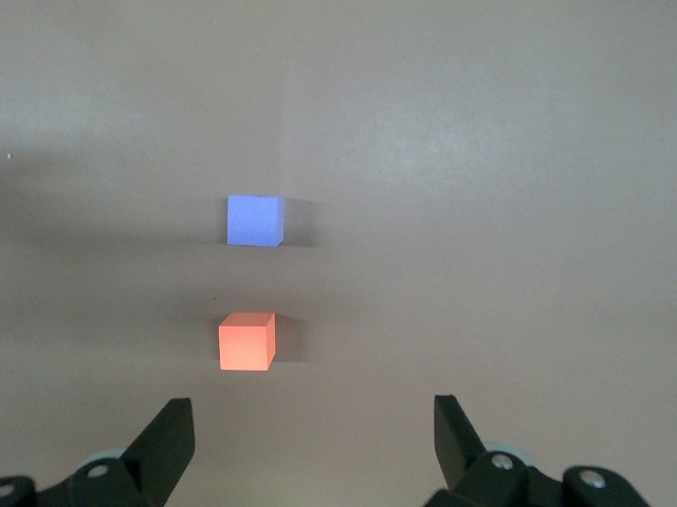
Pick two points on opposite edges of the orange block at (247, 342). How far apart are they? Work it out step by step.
True size ≈ 7.6 cm
Opposite edges: (247, 313), (247, 370)
Apparent size = 370 − 313 = 57 px
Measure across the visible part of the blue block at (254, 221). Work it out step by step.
True size ≈ 5.9 cm
Opposite edges: (254, 245), (256, 196)
Apparent size = √((256 − 254)² + (245 − 196)²) = 49 px
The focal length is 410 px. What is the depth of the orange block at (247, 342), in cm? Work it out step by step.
Distance from the camera = focal length × true size / apparent size = 410 × 7.6 / 57 = 54.7 cm
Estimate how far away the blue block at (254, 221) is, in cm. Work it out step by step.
Distance from the camera = focal length × true size / apparent size = 410 × 5.9 / 49 = 49.4 cm
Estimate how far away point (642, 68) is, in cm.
50.8
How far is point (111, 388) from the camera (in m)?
0.60
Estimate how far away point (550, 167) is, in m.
0.53
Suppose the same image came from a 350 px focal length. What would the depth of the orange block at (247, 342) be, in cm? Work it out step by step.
Distance from the camera = focal length × true size / apparent size = 350 × 7.6 / 57 = 46.7 cm
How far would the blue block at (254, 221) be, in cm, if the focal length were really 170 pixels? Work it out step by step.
Distance from the camera = focal length × true size / apparent size = 170 × 5.9 / 49 = 20.5 cm
